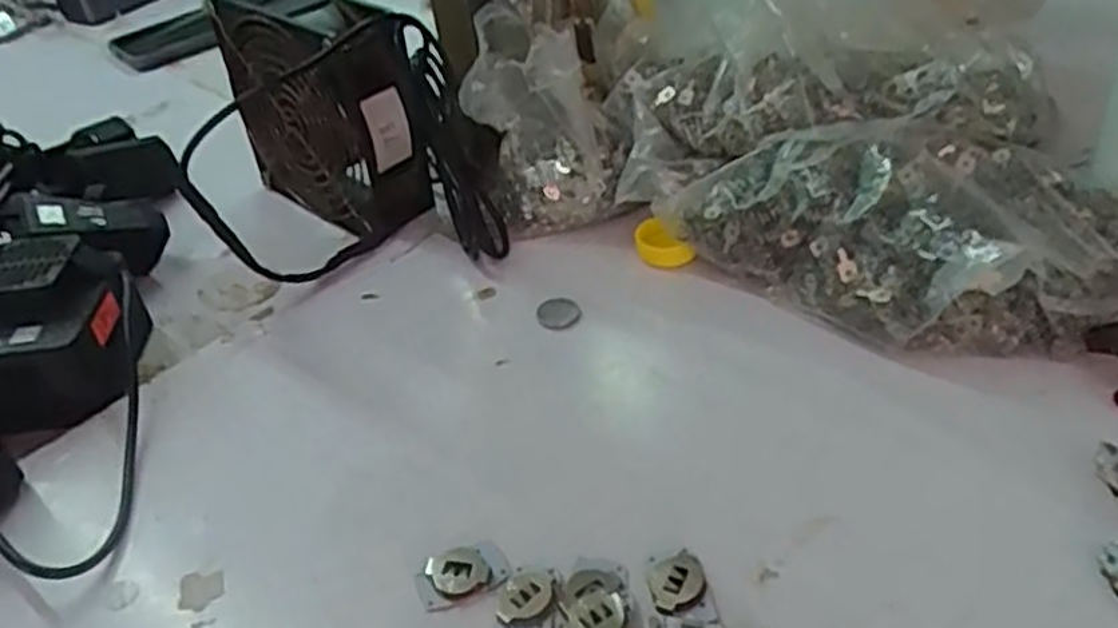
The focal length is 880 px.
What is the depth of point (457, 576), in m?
0.283
